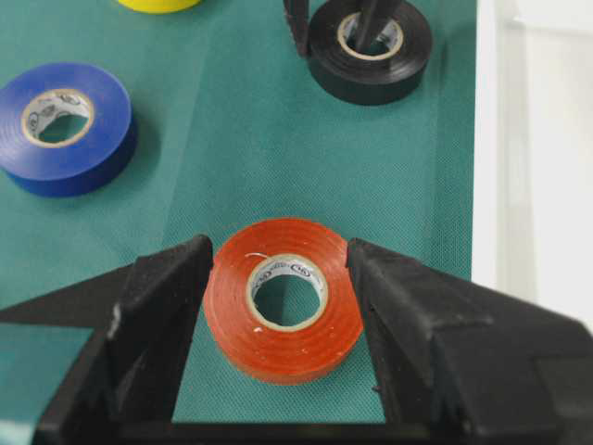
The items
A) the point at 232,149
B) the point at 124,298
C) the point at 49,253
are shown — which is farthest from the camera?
the point at 232,149

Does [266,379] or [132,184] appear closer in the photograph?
[266,379]

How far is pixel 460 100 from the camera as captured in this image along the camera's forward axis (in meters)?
0.341

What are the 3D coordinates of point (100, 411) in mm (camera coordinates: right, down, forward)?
(-27, 25, 84)

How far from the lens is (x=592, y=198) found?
0.313 metres

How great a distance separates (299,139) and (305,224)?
6.4cm

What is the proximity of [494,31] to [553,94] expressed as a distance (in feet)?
0.198

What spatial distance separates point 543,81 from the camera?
0.347m

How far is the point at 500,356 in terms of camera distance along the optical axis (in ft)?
0.265

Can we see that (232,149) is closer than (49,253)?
No

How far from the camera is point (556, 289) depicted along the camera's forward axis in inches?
11.43

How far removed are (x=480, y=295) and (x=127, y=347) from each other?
5.9 cm

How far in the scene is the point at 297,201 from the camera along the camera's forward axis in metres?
0.311

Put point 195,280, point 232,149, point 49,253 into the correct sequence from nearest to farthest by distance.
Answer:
point 195,280 < point 49,253 < point 232,149

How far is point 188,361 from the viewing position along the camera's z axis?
27.2cm

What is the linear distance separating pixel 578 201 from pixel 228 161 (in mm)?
184

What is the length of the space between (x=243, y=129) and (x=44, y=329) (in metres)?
0.254

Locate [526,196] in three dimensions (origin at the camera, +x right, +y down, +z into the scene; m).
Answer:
(0.122, -0.018, 0.313)

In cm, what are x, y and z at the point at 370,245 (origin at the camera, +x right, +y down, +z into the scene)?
(1.8, 0.3, 14.4)

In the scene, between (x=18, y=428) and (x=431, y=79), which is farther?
(x=431, y=79)

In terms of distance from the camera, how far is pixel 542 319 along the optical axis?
91mm

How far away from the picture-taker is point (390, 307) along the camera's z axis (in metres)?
0.117

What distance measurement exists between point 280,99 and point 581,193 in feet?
0.554
